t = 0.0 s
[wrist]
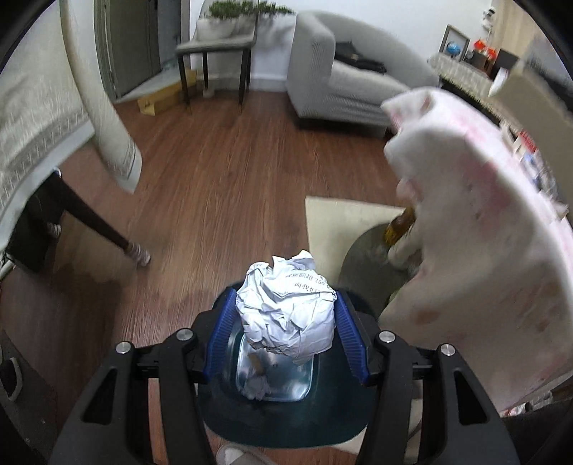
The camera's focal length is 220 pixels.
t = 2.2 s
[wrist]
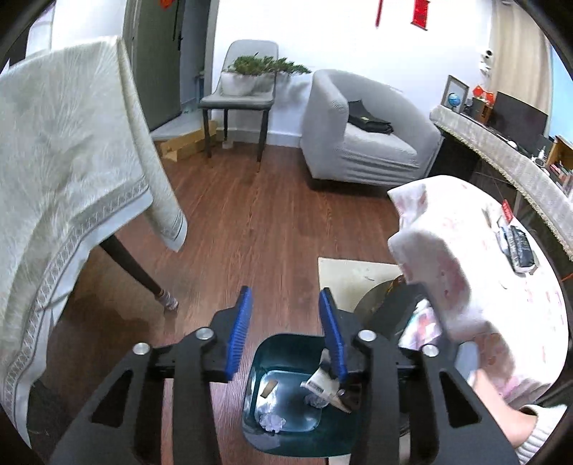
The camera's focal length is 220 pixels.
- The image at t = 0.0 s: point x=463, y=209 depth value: 13.7 centimetres
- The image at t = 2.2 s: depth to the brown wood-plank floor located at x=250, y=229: 92.9 centimetres
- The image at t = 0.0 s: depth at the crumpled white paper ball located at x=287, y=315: 10.1 centimetres
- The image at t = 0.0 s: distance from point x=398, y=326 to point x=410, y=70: 125.5 centimetres
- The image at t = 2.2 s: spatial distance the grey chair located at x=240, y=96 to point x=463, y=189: 118.7 centimetres
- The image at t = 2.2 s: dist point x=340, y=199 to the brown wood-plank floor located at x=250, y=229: 54.3 centimetres
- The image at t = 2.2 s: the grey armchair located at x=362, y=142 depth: 94.7 centimetres
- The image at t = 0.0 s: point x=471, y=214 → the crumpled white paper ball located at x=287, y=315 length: 16.1 centimetres
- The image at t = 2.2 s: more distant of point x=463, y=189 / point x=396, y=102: point x=396, y=102
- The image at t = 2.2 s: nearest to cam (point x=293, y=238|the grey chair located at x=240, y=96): point x=293, y=238
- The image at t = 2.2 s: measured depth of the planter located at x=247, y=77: 97.0 centimetres
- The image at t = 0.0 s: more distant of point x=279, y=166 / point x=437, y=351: point x=279, y=166
